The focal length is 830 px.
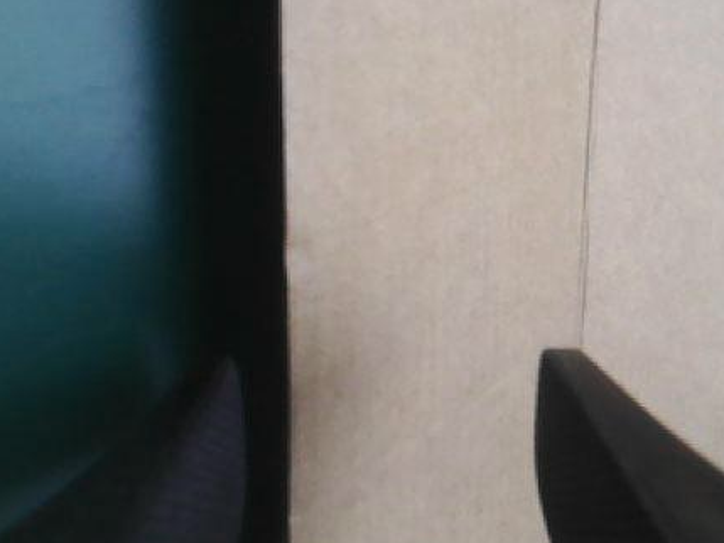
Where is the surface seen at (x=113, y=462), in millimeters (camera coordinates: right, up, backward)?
(-26, -20, -91)

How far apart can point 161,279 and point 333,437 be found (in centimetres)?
4.5

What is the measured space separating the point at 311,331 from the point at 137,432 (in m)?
0.04

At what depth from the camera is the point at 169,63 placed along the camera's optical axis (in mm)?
114

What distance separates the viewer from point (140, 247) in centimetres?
11.8

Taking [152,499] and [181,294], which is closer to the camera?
[152,499]

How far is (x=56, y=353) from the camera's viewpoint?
0.11m

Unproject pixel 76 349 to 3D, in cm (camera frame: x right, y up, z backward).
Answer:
(-3.8, -1.0, -11.5)

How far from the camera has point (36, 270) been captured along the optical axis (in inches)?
4.31

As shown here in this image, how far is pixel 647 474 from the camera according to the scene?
85mm

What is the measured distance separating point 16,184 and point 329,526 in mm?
81

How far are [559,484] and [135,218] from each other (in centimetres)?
6.6

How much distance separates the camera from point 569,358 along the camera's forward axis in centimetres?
11.3

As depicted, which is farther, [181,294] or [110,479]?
[181,294]

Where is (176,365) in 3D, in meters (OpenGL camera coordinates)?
(-0.027, -0.014, -0.126)

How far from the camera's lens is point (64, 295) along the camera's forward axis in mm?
113

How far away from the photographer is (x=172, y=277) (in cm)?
12.2

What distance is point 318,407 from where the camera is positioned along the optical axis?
14.3 cm

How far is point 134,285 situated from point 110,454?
32 mm
